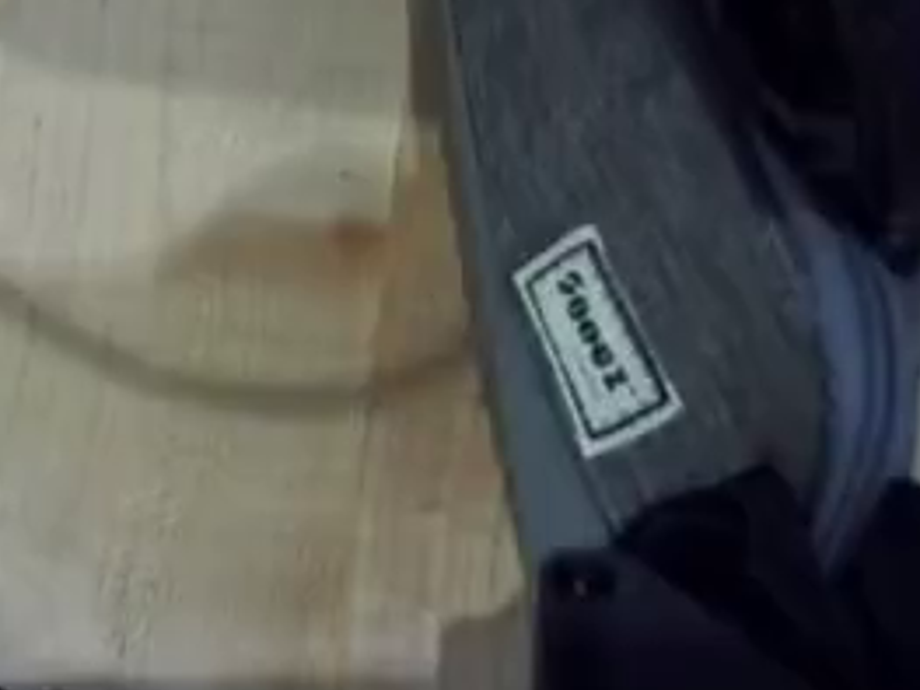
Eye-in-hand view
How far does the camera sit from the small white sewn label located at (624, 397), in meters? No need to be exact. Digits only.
0.20

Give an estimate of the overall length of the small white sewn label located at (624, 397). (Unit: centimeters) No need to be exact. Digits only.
3

